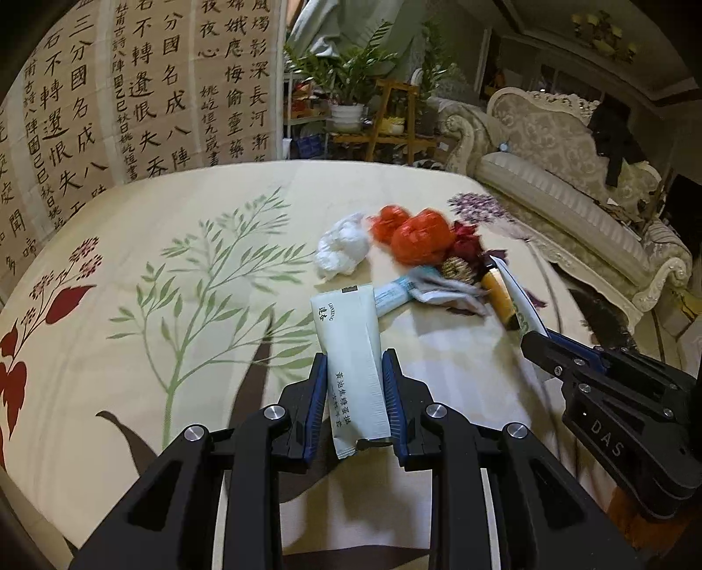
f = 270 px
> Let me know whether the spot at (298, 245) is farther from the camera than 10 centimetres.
yes
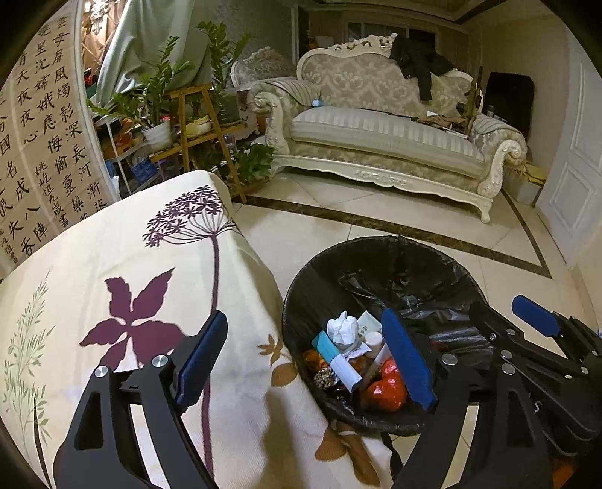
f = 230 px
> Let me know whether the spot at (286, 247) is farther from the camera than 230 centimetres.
no
